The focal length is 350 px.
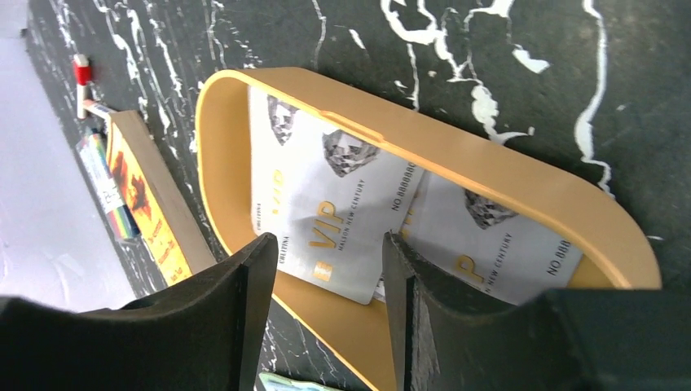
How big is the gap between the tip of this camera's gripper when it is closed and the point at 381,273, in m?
0.032

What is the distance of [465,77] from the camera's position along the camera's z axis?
4.82 inches

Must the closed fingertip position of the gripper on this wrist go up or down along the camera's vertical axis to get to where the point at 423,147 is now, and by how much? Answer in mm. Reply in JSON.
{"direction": "up", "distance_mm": 33}

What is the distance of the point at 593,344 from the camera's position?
3.1 centimetres

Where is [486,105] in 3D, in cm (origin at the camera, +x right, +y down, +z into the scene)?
(4.8, -3.2, 12.1)

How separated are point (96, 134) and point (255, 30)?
352mm

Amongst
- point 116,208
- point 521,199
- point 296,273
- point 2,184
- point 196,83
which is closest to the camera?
point 521,199

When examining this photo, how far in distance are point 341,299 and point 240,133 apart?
0.097 metres

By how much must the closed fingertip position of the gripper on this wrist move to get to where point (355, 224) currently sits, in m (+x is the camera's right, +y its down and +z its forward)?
(0.012, -0.007, 0.005)

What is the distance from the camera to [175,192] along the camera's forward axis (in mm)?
326

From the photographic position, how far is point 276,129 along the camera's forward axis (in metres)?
0.155

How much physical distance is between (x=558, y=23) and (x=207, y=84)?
0.432ft

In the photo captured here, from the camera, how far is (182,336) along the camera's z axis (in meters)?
0.059

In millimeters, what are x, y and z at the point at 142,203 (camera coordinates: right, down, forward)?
(-205, 4, 353)

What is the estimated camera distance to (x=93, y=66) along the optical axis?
0.381 m

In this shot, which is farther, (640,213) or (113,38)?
(113,38)

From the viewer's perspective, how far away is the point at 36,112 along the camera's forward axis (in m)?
0.599

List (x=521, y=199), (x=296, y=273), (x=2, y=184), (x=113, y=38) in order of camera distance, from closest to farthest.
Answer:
(x=521, y=199)
(x=296, y=273)
(x=113, y=38)
(x=2, y=184)

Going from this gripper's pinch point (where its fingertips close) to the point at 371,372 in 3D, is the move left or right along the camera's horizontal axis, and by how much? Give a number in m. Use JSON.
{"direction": "right", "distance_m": 0.019}

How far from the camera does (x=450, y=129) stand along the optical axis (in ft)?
0.400

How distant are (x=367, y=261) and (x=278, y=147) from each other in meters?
0.065

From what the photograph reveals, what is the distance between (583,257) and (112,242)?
70.0 cm

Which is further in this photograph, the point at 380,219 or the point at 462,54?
the point at 380,219

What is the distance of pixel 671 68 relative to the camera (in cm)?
8.8

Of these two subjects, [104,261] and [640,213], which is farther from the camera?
[104,261]

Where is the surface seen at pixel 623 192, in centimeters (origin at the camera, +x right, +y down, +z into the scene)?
(8.1, -0.2, 10.2)

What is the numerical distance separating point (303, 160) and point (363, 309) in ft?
0.260
